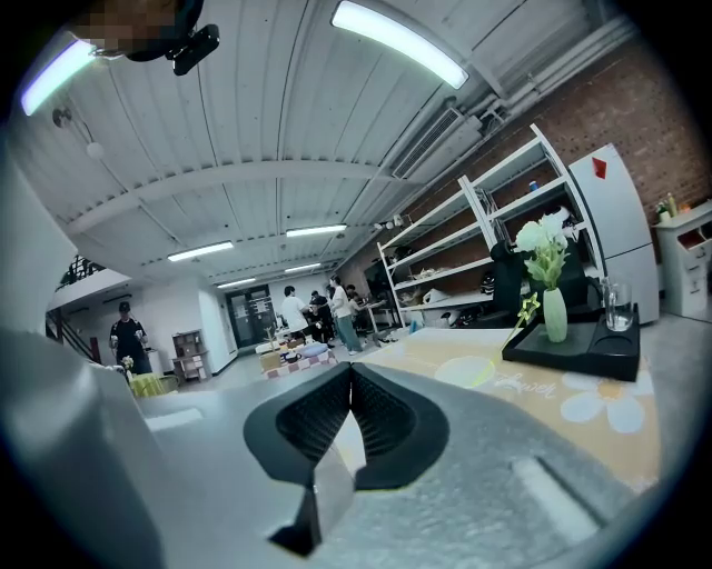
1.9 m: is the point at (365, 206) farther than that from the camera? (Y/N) Y
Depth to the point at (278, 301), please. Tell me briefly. Roughly 4.99 m from the viewpoint.
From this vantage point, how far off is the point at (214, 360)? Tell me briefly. 3.51 m from the camera.
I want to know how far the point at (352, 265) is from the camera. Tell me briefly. Depth: 5.85 m.
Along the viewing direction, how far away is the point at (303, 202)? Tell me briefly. Depth: 2.74 m.
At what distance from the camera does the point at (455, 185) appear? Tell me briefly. About 2.18 m.
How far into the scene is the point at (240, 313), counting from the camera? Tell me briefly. Approximately 4.86 m.
